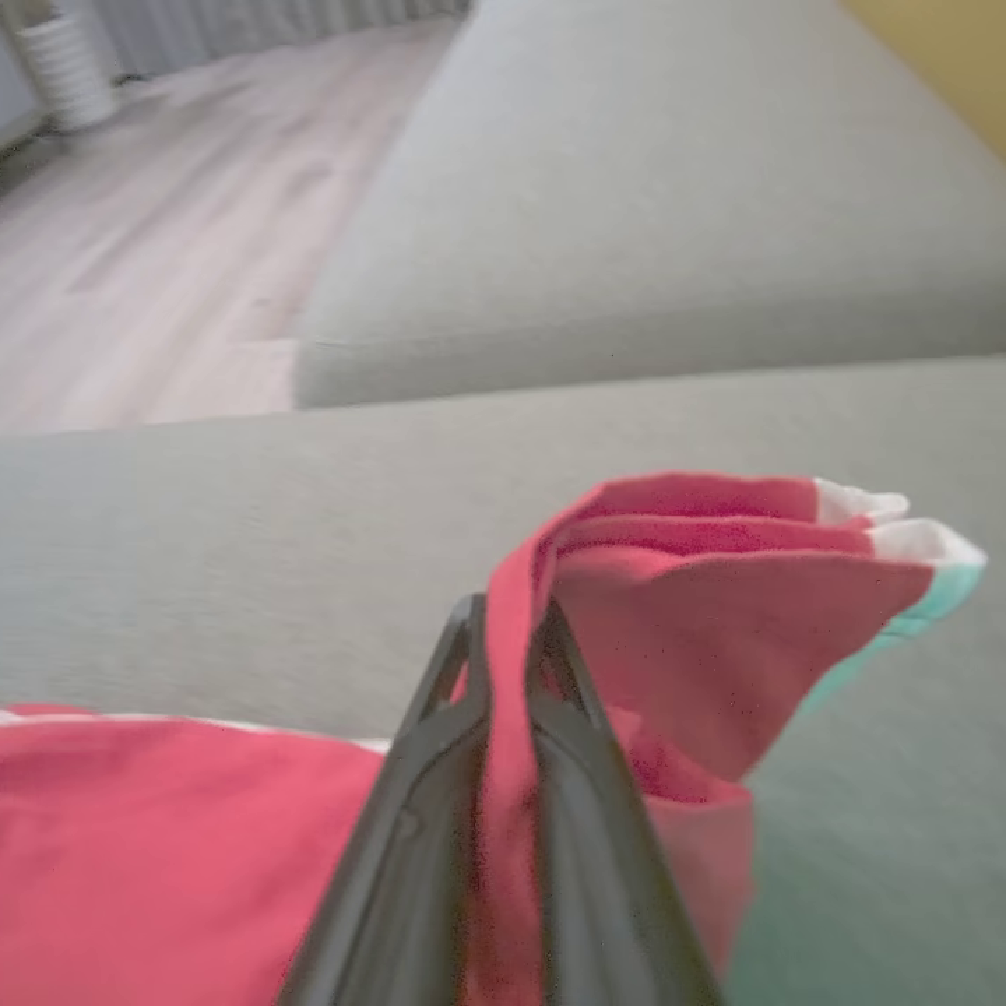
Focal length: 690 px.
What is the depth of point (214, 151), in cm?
212.0
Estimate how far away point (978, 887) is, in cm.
16.2
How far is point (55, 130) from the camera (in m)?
2.568
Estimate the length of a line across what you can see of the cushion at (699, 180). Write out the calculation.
True size: about 49.6 cm
Endpoints: (361, 206), (997, 158)
Size in pixels = sqrt((997 - 361)^2 + (206 - 158)^2) = 638 px
